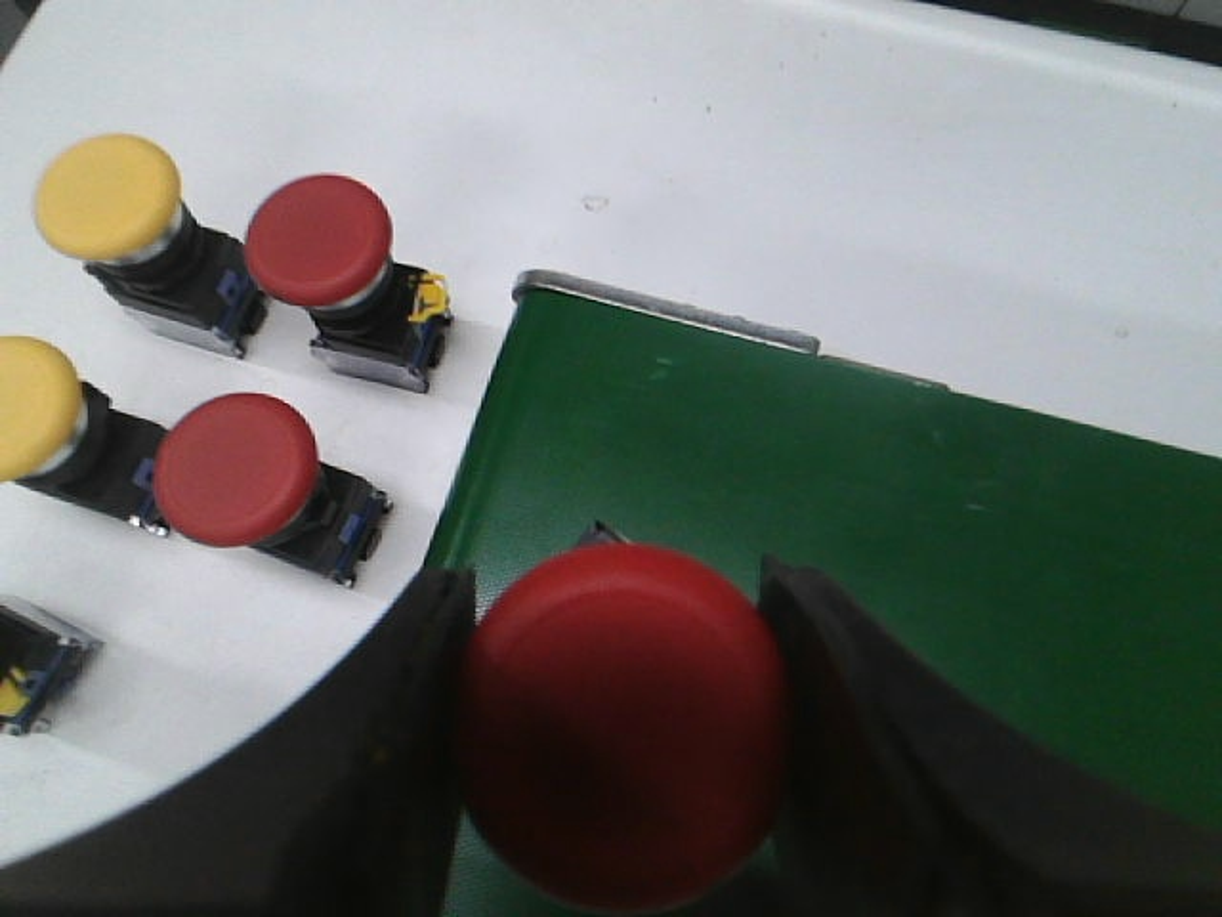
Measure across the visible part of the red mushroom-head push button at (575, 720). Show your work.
True size ≈ 3.6 cm
Edge pixels: (459, 720), (783, 720)
Apparent size = 783 - 459 = 324 px
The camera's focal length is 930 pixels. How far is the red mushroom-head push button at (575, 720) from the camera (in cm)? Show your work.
Distance = focal length * true size / apparent size = 930 * 3.6 / 324 = 10.3 cm
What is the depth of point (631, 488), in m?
0.22
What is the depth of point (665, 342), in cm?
23.6
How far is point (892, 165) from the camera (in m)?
0.33
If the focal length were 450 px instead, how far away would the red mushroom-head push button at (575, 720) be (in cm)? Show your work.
Distance = focal length * true size / apparent size = 450 * 3.6 / 324 = 5.0 cm
